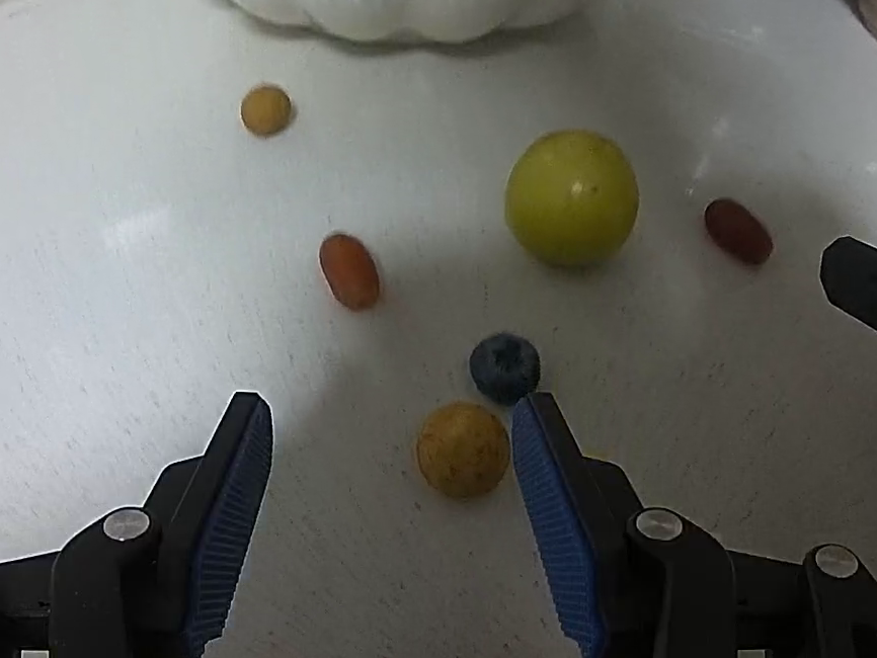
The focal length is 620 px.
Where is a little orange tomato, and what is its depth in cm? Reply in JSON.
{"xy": [351, 271], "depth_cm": 20.5}
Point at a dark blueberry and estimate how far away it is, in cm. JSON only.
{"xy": [503, 369], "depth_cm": 18.0}
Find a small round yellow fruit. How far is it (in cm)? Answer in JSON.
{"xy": [465, 450], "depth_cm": 15.7}
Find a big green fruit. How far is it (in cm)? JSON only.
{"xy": [574, 195], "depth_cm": 19.6}
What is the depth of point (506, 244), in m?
0.23
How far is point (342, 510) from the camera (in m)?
0.17
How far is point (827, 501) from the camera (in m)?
0.16
